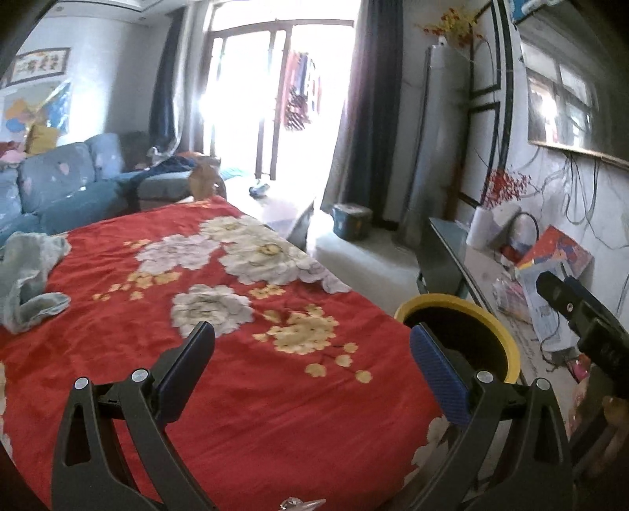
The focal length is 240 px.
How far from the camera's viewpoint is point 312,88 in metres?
2.38

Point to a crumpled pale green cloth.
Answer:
(28, 275)

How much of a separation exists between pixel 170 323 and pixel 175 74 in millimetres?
2944

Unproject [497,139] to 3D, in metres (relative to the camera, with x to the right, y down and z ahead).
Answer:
(1.205, -0.775, 1.090)

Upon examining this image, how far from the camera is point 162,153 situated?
207.5 cm

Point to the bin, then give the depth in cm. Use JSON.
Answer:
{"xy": [452, 305], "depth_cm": 45.6}

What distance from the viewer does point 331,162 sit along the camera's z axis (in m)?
2.06

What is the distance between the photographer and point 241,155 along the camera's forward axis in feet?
8.27

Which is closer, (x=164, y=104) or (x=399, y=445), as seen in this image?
(x=399, y=445)

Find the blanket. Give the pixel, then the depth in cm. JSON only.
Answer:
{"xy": [244, 354], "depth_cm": 23.1}

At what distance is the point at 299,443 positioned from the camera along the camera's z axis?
0.500 feet

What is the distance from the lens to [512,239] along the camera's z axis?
0.91 meters

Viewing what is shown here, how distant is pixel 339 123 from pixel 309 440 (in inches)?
86.46

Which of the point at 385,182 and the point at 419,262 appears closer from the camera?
the point at 419,262

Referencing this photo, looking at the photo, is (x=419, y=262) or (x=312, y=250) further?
(x=312, y=250)

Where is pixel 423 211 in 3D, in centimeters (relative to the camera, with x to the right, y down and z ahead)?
(90.4, -37.7, 180.3)

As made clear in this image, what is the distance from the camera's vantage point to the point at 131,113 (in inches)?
81.46

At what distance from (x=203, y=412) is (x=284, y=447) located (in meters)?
0.08

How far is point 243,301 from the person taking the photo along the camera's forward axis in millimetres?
304

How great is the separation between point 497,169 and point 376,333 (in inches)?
58.86
